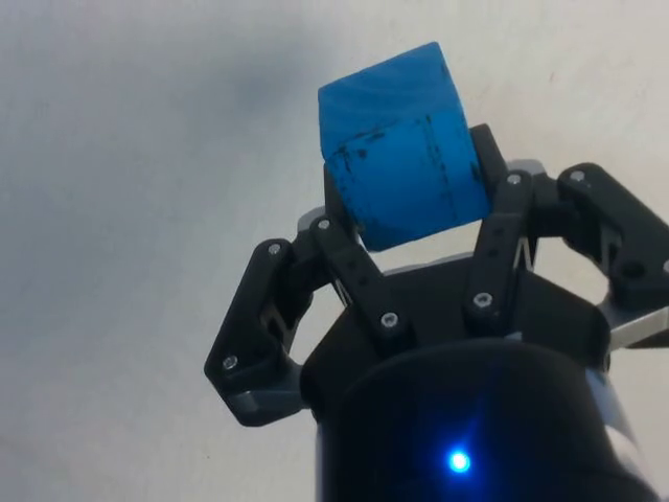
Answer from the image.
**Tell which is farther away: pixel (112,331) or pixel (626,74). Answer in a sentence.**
Pixel (112,331) is the more distant one.

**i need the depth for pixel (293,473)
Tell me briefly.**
Roughly 55.4 cm.

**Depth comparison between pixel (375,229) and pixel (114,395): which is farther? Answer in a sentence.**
Pixel (114,395) is the farther one.

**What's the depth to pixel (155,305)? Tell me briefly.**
Estimated at 43.2 cm.

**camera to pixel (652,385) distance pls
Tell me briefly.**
Maybe 52.9 cm.

